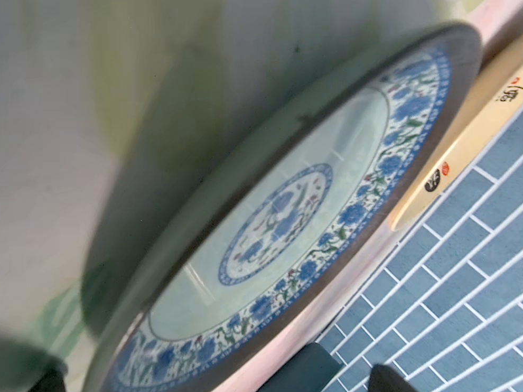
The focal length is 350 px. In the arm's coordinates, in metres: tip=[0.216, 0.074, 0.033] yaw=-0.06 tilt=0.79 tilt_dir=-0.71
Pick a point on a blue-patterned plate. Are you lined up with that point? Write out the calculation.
Blue-patterned plate: pixel (237, 236)
Where the gripper would land, going straight down: (168, 299)
Error right in the picture ~ 0.025 m
Error up in the picture ~ 0.010 m
Picture right, in the arm's axes = (cos(yaw), sin(yaw)) = (cos(-0.06), sin(-0.06)) = (0.998, -0.060)
Picture up, in the arm's axes = (-sin(yaw), cos(yaw)) = (0.060, 0.998)
Move = error right * picture right + error up * picture up = 0.025 * (0.998, -0.060) + 0.010 * (0.060, 0.998) = (0.026, 0.008) m
Goal = tip + move = (0.216, 0.074) + (0.026, 0.008) = (0.242, 0.082) m
Length of the move = sqrt(0.026**2 + 0.008**2) = 0.027 m
Lined up (within 0.02 m)? 0.027 >= 0.02, so no
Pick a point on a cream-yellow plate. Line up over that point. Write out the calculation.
Cream-yellow plate: pixel (512, 74)
Where the gripper would land, going straight down: (168, 299)
Error right in the picture ~ 0.199 m
Error up in the picture ~ -0.010 m (measured in the arm's xy plane; from this camera angle, the point appears above the landing spot)
Picture right, in the arm's axes = (cos(yaw), sin(yaw)) = (cos(-0.06), sin(-0.06)) = (0.998, -0.060)
Picture up, in the arm's axes = (-sin(yaw), cos(yaw)) = (0.060, 0.998)
Move = error right * picture right + error up * picture up = 0.199 * (0.998, -0.060) + (-0.010) * (0.060, 0.998) = (0.198, -0.022) m
Goal = tip + move = (0.216, 0.074) + (0.198, -0.022) = (0.414, 0.052) m
Length of the move = sqrt(0.198**2 + (-0.022)**2) = 0.199 m
Lined up already (within 0.02 m)? 0.199 >= 0.02, so no
